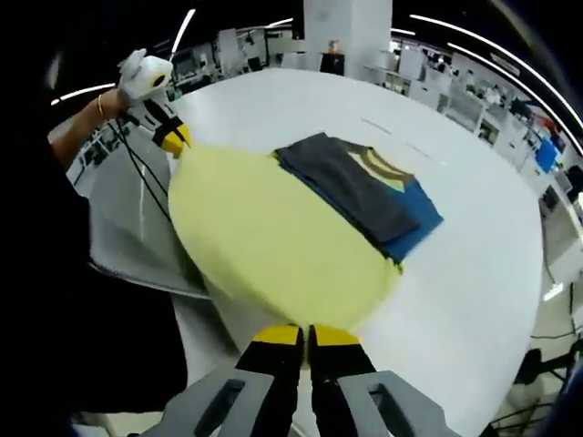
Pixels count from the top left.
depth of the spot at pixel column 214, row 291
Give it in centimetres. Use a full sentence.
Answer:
The range from the camera to the spot at pixel column 214, row 291 is 23.8 cm.
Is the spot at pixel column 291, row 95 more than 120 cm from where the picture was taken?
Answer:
No
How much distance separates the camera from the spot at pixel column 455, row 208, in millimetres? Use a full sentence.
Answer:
From where the picture was taken, the spot at pixel column 455, row 208 is about 305 mm away.
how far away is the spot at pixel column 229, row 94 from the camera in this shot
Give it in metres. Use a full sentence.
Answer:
In this image, the depth of the spot at pixel column 229, row 94 is roughly 0.826 m.
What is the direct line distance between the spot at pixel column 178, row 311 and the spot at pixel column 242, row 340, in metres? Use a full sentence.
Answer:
distance from the spot at pixel column 178, row 311 to the spot at pixel column 242, row 340 is roughly 0.108 m
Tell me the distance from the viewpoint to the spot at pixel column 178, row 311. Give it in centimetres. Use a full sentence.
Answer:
In camera coordinates, the spot at pixel column 178, row 311 has a depth of 21.9 cm.
